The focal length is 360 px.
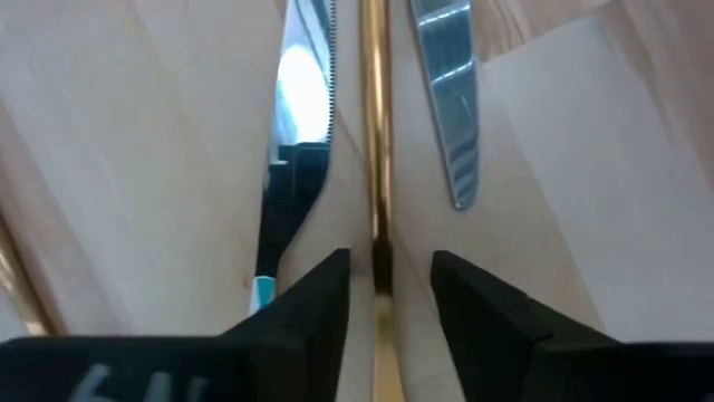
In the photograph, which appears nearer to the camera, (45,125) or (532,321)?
(532,321)

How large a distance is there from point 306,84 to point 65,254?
7.7 centimetres

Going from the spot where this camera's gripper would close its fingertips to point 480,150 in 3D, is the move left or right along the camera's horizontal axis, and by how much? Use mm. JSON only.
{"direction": "right", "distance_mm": 19}

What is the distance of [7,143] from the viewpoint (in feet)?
0.299

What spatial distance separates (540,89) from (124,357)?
0.313ft

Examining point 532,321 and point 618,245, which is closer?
point 532,321

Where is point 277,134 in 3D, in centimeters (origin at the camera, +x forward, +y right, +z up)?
(9.0, -2.1, 1.7)

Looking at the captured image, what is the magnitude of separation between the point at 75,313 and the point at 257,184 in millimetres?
60

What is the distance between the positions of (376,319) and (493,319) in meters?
0.034

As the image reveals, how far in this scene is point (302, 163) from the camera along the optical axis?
91 millimetres

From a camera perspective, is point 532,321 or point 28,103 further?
point 28,103

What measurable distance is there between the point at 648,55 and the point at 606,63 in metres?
0.010

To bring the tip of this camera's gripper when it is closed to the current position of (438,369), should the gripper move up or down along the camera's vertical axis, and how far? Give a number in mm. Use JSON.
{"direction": "down", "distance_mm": 25}

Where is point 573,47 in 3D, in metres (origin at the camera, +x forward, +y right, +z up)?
(0.087, 0.051, 0.037)

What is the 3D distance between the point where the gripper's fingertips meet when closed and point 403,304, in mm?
17

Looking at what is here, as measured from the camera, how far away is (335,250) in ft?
0.313

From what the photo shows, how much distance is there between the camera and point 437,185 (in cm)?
9.0

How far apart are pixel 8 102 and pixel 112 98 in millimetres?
26

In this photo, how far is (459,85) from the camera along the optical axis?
8.8 cm

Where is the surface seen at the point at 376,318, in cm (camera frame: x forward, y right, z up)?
(9.4, 0.4, -3.0)

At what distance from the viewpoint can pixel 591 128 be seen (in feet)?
0.290

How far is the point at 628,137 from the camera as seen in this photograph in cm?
8.8

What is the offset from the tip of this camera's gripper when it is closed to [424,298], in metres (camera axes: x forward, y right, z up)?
(-0.016, 0.006, -0.006)

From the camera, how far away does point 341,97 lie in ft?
0.293

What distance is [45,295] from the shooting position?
0.311 ft
